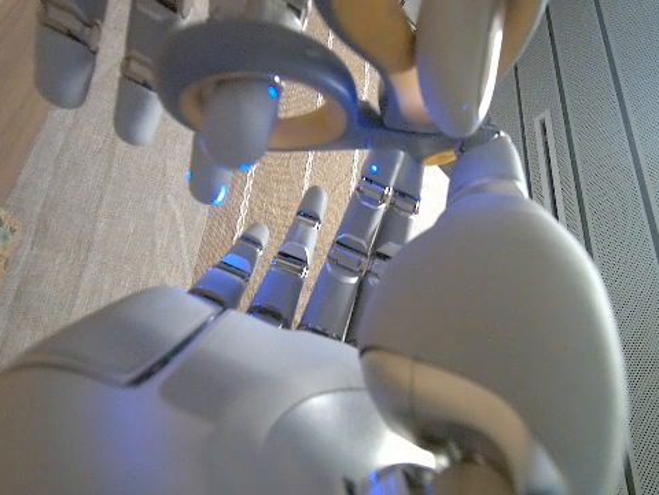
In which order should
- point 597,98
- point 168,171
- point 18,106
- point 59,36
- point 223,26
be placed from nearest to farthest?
point 223,26
point 59,36
point 18,106
point 168,171
point 597,98

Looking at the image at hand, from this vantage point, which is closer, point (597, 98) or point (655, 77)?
point (655, 77)

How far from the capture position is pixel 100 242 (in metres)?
0.47

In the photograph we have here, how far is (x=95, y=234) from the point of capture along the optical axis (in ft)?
1.53

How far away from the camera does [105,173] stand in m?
0.49

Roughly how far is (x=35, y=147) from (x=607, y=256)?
153.8 centimetres

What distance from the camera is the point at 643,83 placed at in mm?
1067

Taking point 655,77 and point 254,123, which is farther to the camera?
point 655,77

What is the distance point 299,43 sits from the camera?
78 millimetres

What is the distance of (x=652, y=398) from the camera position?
2.715ft

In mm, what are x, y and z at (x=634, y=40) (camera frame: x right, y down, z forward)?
(1234, -771, 1131)

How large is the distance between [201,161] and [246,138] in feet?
0.16

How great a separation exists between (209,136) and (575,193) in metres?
1.52

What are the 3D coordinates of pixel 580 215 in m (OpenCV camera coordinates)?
(1.015, -0.121, 1.136)

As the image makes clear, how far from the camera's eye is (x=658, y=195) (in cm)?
94.4

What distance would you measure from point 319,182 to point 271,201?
115mm

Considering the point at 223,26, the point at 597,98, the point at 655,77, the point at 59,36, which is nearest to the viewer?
the point at 223,26

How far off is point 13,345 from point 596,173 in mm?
1658

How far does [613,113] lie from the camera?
3.701 feet

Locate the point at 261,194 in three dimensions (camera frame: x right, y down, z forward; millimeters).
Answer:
(-123, -90, 588)

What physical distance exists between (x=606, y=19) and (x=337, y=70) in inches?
74.68

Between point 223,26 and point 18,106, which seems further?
point 18,106

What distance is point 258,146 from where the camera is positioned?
86 mm
